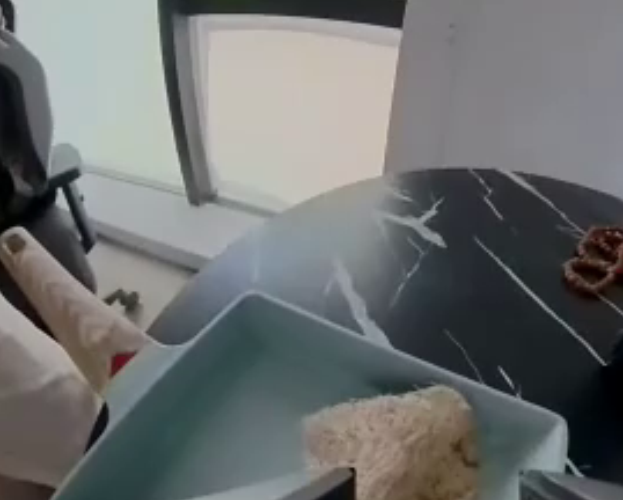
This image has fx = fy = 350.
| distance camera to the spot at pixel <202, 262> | 141 centimeters |
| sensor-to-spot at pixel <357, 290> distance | 27 centimeters |
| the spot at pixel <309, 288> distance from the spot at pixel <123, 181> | 199 centimeters |
